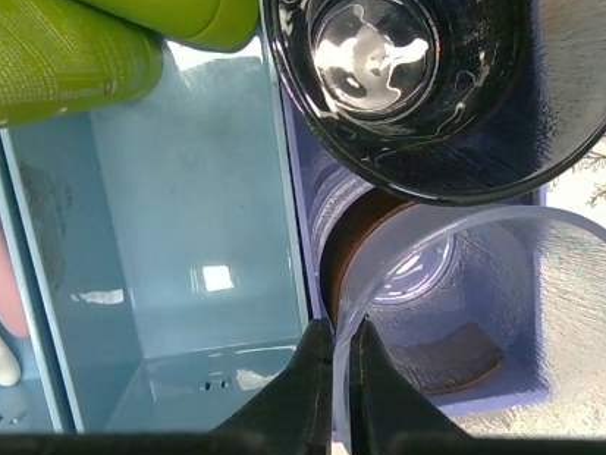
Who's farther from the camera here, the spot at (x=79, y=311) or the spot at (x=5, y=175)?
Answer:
The spot at (x=79, y=311).
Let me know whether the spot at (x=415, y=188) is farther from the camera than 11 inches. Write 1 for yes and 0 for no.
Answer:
0
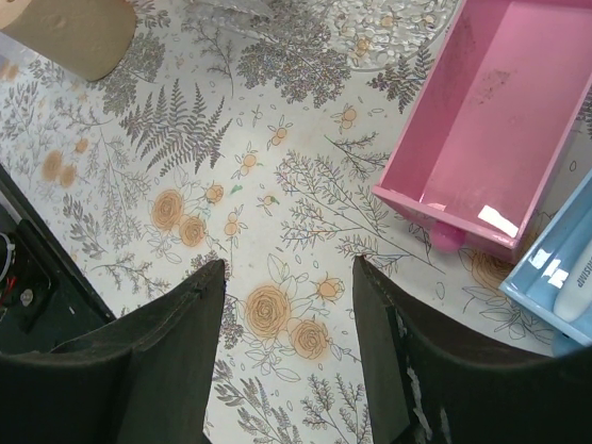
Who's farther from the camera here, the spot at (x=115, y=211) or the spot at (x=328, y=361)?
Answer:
The spot at (x=115, y=211).
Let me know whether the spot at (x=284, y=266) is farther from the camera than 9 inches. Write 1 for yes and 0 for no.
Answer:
1
